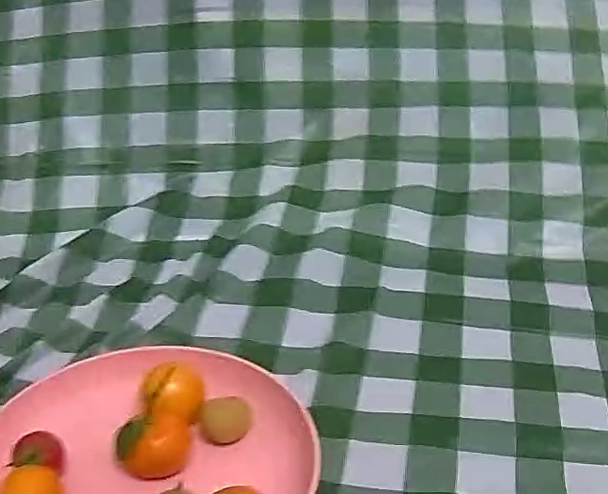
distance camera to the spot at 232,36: 63.1 cm
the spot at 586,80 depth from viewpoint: 57.6 cm
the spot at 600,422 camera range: 38.3 cm
